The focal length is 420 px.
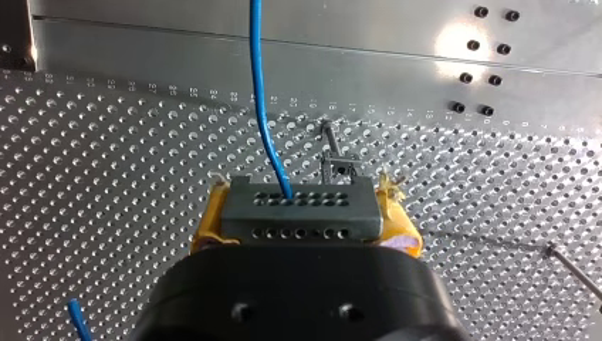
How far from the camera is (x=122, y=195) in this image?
0.460 metres

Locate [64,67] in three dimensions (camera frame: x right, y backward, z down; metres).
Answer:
(-0.226, -0.410, -0.103)

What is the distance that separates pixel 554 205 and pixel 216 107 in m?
0.383

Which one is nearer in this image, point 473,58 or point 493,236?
point 473,58

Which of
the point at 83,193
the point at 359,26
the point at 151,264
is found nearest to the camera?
the point at 359,26

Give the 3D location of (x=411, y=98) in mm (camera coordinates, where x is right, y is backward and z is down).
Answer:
(112, -427, -77)

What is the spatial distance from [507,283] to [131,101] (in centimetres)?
47.0

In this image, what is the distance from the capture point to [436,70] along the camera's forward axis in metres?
0.417

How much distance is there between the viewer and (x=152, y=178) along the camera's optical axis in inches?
17.84

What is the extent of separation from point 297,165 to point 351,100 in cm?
8.8

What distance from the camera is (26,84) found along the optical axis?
1.365ft

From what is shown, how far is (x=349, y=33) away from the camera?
0.403 meters

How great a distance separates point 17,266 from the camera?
1.611 feet

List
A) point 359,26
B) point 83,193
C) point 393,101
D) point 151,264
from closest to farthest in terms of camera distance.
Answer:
point 359,26 → point 393,101 → point 83,193 → point 151,264

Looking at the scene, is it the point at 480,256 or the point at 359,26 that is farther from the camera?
the point at 480,256

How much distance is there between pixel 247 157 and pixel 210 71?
3.67 inches

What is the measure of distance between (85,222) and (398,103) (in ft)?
1.181

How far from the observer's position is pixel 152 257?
1.605 ft

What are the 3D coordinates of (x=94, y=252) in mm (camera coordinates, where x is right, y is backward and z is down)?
(-235, -488, 88)

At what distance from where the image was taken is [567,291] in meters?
0.517

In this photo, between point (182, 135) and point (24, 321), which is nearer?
point (182, 135)

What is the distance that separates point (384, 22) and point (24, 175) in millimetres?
400

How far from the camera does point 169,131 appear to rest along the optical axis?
43.5 cm
